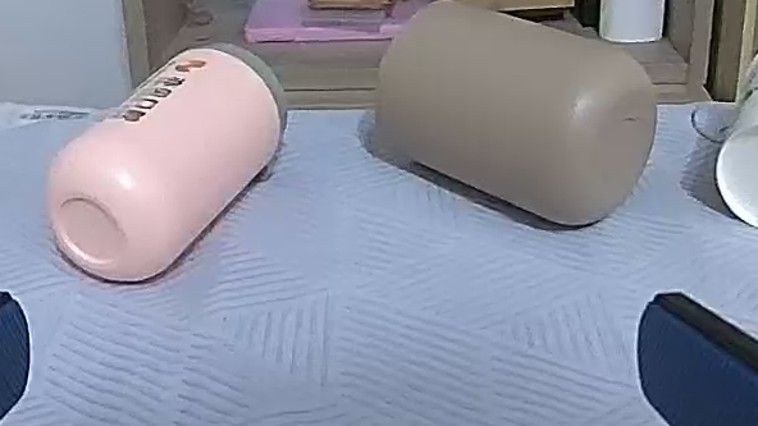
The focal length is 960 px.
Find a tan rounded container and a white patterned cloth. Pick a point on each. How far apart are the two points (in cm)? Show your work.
Tan rounded container: at (542, 117), depth ≈ 33.6 cm
White patterned cloth: at (378, 365), depth ≈ 28.6 cm
Gap across the image ≈ 9.7 cm
Depth gap = 33.6 − 28.6 = 5.0 cm
Straight-line distance = √(gap across the image² + depth gap²) = √(9.7² + 5.0²) = 10.9 cm
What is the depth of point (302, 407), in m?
0.267
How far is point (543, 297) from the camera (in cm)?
31.4
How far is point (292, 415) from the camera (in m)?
0.264
